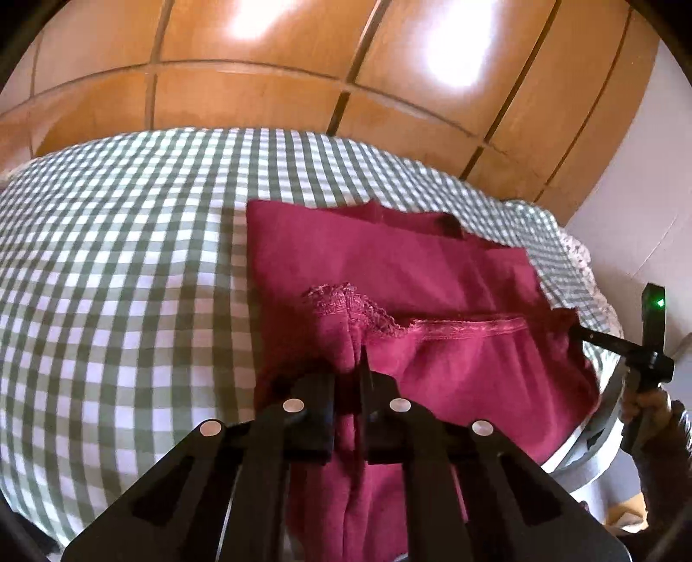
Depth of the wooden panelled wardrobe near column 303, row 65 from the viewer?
I'd estimate 350 mm.
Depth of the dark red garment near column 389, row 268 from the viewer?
I'd estimate 231 mm.
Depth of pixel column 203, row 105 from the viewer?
I'd estimate 356 mm.
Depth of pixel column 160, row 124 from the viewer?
I'd estimate 345 mm.
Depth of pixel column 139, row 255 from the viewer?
I'd estimate 189 mm.
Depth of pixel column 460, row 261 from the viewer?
I'd estimate 284 mm.
